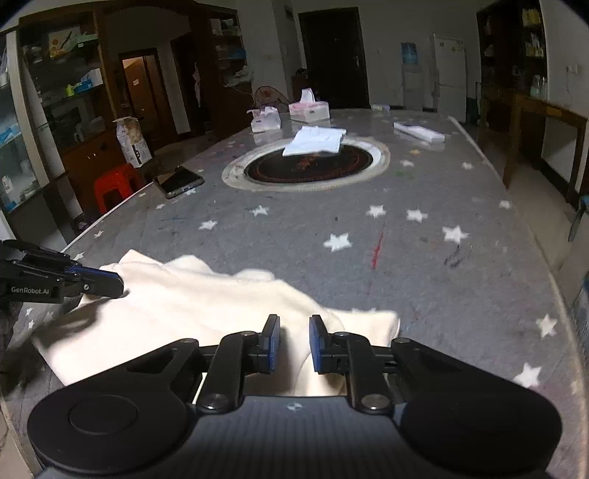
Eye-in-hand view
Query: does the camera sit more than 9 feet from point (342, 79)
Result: Yes.
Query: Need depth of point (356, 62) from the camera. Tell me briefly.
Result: That's 12.2 feet.
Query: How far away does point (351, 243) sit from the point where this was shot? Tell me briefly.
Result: Close to 0.9 feet.
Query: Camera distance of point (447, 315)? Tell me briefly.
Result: Maybe 0.6 feet.
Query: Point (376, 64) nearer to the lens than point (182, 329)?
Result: No.
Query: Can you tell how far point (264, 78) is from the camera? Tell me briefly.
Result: Its depth is about 11.8 feet.
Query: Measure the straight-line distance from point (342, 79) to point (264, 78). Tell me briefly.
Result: Around 4.5 feet, point to point.
